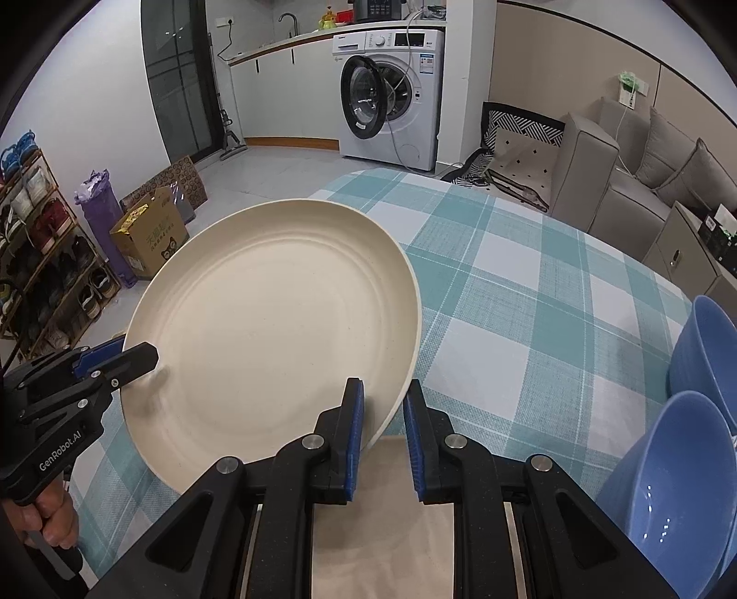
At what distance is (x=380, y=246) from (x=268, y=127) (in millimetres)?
2361

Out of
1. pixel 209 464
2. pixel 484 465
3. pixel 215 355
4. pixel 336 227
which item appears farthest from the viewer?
pixel 336 227

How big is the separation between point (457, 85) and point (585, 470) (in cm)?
147.5

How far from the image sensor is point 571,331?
0.764 feet

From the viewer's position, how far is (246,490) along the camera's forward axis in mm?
61

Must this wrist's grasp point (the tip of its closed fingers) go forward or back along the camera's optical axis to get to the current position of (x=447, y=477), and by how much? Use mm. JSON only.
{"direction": "back", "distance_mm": 63}

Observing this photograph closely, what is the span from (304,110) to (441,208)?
1.83 meters

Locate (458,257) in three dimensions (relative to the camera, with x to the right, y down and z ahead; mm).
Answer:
(82, -66, 294)

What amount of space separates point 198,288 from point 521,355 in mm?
263

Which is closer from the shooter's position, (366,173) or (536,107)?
(366,173)

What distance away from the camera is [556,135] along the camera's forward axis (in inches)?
47.69

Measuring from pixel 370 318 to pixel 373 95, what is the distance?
4.888ft

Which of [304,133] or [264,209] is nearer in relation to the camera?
[264,209]

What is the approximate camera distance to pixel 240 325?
0.16m

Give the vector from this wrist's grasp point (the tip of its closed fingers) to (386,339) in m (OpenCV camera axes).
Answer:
(0.001, -0.026, 0.010)

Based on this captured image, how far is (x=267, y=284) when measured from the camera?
0.569 ft

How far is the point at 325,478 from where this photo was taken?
66 mm

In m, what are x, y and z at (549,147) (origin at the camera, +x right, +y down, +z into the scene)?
(1.054, -1.080, 1.303)

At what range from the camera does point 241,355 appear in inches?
5.91

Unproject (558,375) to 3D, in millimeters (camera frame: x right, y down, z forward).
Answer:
(152, 49, 205)

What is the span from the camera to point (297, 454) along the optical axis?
70mm

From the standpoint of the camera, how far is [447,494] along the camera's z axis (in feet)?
0.21

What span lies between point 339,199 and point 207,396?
321mm

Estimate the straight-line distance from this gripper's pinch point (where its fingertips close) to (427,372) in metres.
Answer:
0.09

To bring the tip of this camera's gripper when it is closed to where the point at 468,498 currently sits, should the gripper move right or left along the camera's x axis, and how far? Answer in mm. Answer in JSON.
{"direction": "right", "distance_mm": 19}

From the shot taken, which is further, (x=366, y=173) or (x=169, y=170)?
(x=169, y=170)

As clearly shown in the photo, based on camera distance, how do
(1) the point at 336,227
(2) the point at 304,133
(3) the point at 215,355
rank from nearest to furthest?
1. (3) the point at 215,355
2. (1) the point at 336,227
3. (2) the point at 304,133
